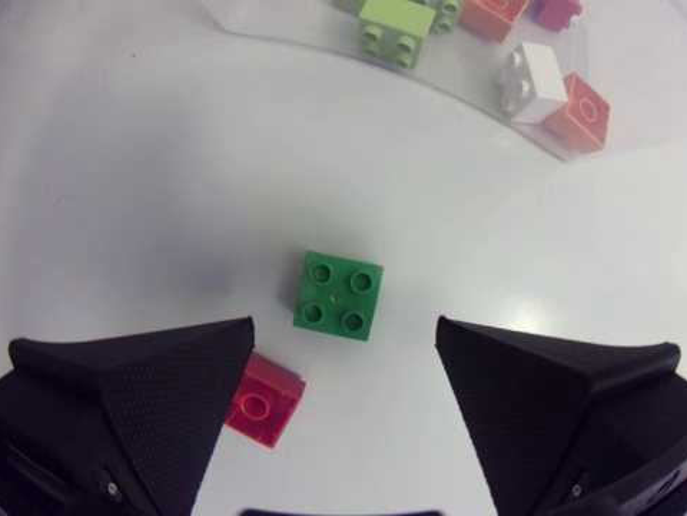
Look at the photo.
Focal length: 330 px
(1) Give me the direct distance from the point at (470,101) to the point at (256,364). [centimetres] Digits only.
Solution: 16.3
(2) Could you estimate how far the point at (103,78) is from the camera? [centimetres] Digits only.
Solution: 15.2
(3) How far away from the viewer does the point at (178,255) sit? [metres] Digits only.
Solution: 0.150
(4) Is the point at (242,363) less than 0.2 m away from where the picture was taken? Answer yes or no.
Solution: Yes
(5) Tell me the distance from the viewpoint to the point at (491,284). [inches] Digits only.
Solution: 5.8
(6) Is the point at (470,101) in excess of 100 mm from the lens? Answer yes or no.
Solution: Yes
